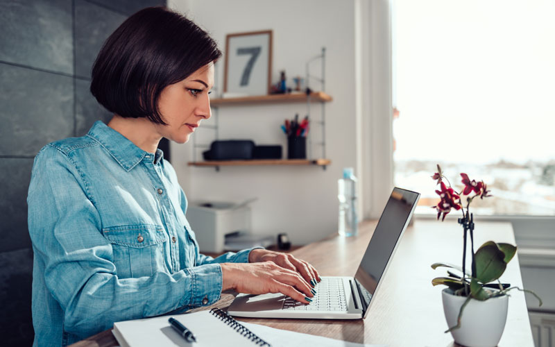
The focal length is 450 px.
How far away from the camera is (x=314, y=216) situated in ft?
7.57

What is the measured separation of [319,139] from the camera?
7.54ft

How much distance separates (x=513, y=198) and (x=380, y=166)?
2.09 ft

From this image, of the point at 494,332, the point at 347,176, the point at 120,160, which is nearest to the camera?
the point at 494,332

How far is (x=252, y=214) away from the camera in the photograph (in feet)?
7.97

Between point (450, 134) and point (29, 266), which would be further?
point (450, 134)

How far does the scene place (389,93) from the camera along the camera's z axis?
91.6 inches

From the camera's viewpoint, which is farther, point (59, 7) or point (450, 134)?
point (450, 134)

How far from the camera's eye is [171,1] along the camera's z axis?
2.45 meters

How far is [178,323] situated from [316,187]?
1.65 m

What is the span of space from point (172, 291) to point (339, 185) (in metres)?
1.53

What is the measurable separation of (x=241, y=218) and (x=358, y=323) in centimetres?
154

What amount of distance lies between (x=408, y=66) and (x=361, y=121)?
37 centimetres

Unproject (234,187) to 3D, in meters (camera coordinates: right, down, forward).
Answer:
(-0.24, 0.07, 2.48)

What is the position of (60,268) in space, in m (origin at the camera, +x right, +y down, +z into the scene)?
(-0.36, 0.16, 0.75)

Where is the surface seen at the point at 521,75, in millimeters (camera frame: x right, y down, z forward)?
(1149, -459, 2133)

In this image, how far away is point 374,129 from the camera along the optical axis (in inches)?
92.6

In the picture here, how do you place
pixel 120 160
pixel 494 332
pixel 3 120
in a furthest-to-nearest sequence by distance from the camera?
1. pixel 3 120
2. pixel 120 160
3. pixel 494 332

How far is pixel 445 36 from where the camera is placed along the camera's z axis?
225 cm

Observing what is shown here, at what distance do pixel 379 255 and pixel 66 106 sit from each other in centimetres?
154

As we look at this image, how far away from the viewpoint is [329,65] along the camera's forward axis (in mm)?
2273

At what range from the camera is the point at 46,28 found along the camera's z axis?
1.81 m
